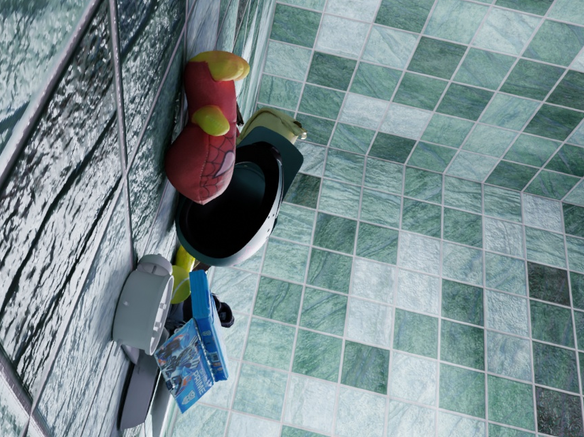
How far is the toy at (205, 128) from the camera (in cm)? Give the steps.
Opposite edges: (223, 51), (193, 201)
True size ≈ 21.6 cm
Size in pixels = sqrt((223 - 193)^2 + (201 - 51)^2) = 153 px
Focal length ≈ 620 px
Distance from the camera = focal length * true size / size in pixels = 620 * 21.6 / 153 = 87.5 cm
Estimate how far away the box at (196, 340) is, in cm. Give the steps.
Opposite edges: (202, 271), (183, 412)
True size ≈ 24.5 cm
Size in pixels = sqrt((202 - 183)^2 + (412 - 271)^2) = 142 px
Distance from the camera = focal length * true size / size in pixels = 620 * 24.5 / 142 = 107.0 cm
